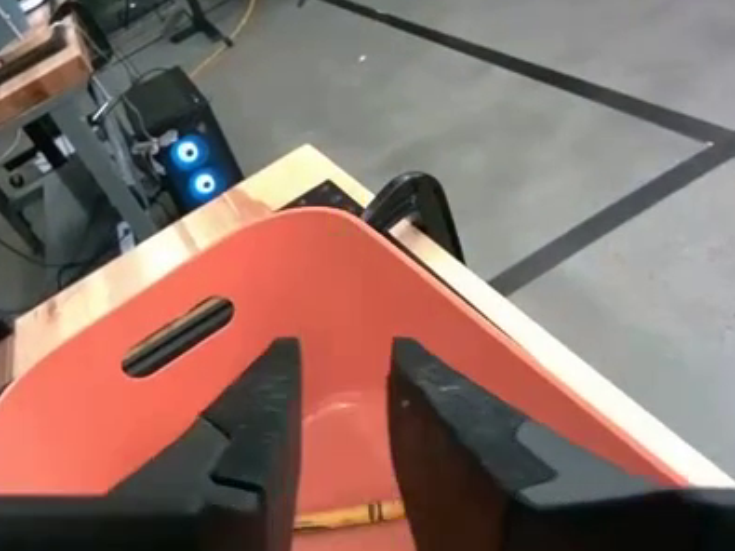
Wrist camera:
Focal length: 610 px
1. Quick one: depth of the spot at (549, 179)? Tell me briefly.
1.7 meters, roughly.
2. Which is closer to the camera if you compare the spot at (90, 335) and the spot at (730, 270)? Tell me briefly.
The spot at (90, 335) is nearer.
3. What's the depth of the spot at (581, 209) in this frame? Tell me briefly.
About 1.6 meters from the camera.
